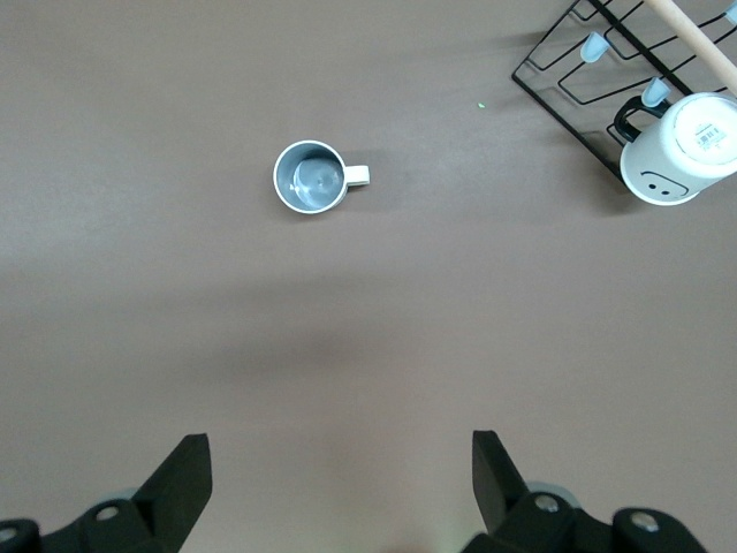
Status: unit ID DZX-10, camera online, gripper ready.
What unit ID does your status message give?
DZX-10
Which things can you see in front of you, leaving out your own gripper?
Two mugs and a black wire rack on a plain surface
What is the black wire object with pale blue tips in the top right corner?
A mug rack
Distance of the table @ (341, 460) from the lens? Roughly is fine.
Depth: 26 inches.
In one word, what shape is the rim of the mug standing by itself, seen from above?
Round
